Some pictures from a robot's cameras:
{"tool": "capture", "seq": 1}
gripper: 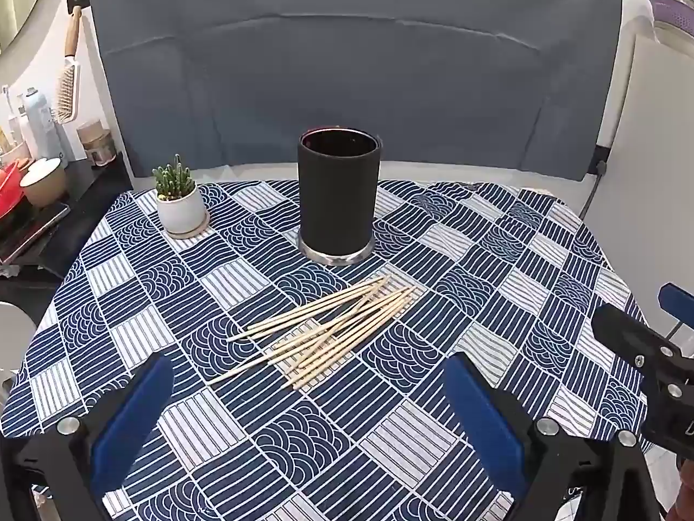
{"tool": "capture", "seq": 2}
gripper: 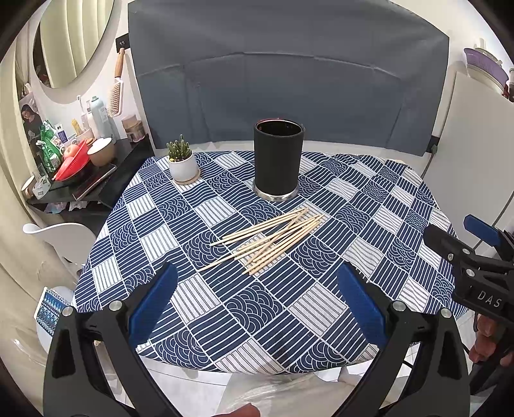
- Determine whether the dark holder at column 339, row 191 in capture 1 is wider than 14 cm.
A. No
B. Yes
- A. No
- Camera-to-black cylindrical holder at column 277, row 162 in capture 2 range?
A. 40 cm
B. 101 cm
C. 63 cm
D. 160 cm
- A. 40 cm
